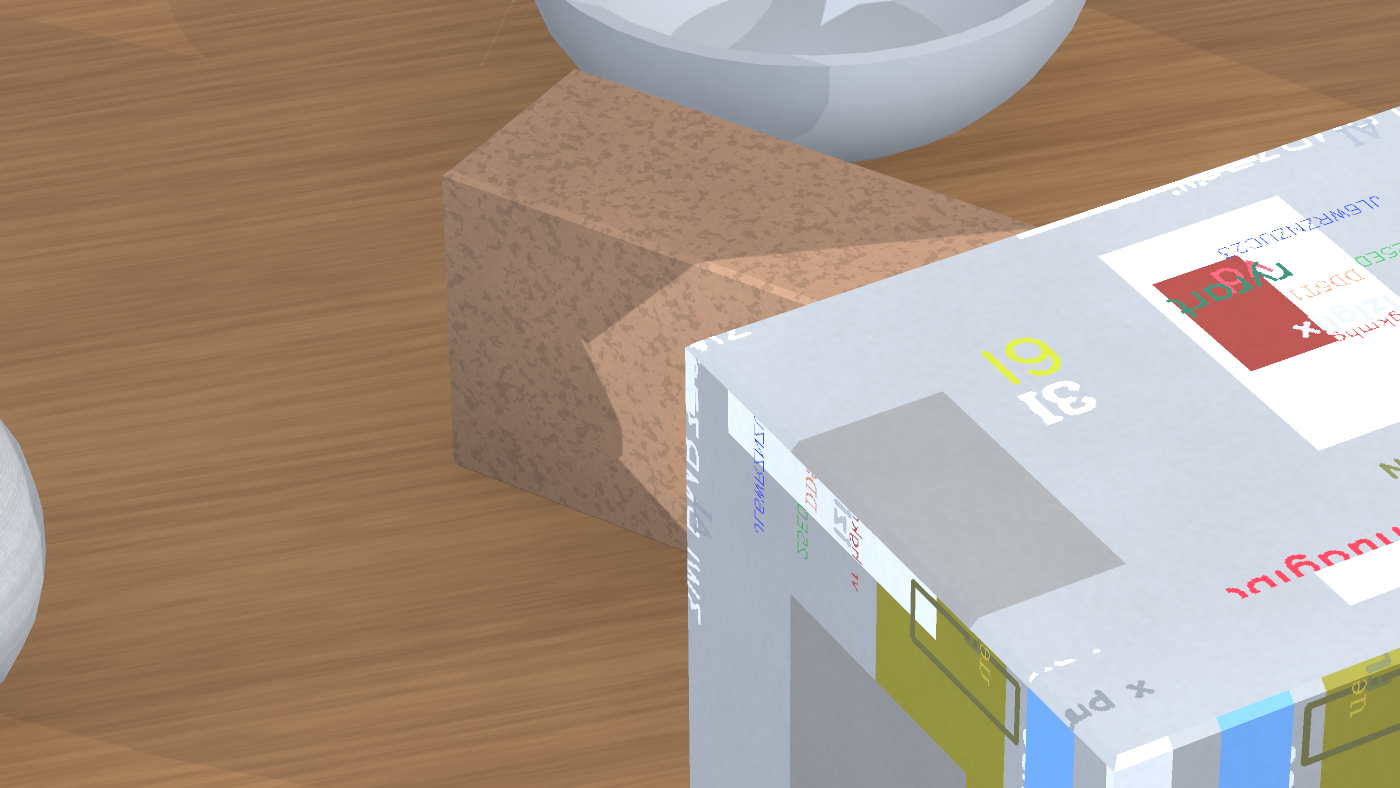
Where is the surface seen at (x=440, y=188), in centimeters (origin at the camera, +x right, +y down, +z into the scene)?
(-3.9, -3.1, 88.4)

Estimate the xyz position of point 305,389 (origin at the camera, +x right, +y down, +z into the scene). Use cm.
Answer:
(-5.6, -0.1, 84.2)

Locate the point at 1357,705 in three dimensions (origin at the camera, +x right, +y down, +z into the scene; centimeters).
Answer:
(5.1, 2.4, 45.6)

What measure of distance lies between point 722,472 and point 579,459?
0.319 m

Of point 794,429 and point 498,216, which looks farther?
point 498,216

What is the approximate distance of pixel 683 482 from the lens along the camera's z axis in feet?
2.631

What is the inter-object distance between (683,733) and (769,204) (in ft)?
0.236

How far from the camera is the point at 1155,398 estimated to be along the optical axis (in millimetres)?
484

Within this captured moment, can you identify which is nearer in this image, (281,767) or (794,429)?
(794,429)

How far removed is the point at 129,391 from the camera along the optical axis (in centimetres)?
84.2

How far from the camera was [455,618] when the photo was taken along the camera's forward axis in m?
0.798

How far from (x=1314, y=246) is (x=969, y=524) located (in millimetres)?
50

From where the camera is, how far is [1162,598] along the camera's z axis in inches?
18.18

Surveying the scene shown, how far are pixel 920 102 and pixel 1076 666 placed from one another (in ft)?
1.345

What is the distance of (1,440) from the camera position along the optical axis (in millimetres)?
757

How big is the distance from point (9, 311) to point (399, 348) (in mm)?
58

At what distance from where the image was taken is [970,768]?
0.467 m

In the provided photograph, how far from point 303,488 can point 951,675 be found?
365 mm

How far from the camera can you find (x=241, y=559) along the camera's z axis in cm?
80.9

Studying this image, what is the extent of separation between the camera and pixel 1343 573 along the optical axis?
464mm
